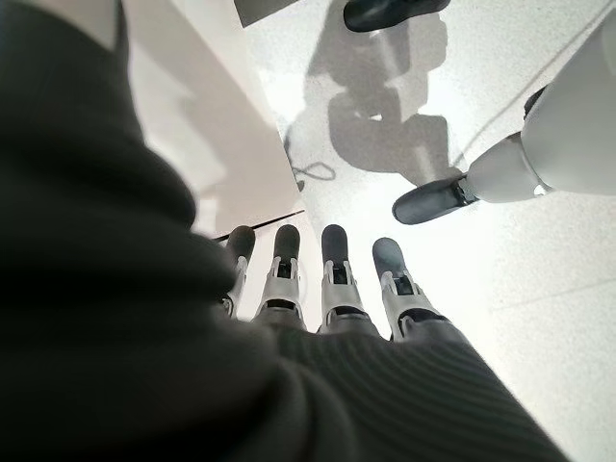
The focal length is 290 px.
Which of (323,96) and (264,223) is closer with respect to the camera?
(264,223)

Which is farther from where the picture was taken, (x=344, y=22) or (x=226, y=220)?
(x=344, y=22)

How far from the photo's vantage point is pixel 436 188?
1.574 ft

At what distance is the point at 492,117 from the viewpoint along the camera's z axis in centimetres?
49.2

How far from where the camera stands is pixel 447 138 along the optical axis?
0.51 m

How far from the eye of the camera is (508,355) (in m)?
0.53

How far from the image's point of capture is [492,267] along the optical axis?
0.52 metres

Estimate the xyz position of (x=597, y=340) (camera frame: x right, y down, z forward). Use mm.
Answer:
(554, 188, 490)

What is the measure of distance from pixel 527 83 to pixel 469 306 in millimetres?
400

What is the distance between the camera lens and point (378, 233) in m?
0.56

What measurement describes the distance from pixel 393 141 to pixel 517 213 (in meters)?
0.25

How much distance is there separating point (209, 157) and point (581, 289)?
0.65m

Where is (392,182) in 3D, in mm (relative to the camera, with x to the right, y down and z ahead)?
(204, -98, 541)

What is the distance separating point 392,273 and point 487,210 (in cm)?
52.2

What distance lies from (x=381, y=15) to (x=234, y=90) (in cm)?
32.4

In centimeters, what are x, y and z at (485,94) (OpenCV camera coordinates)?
(34.8, -24.1, 49.2)

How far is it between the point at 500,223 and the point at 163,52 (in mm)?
571

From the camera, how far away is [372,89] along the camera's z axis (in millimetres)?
529

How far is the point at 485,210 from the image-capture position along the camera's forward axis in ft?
1.67

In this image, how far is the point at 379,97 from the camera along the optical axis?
1.733 ft

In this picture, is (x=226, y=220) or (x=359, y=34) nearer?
(x=226, y=220)
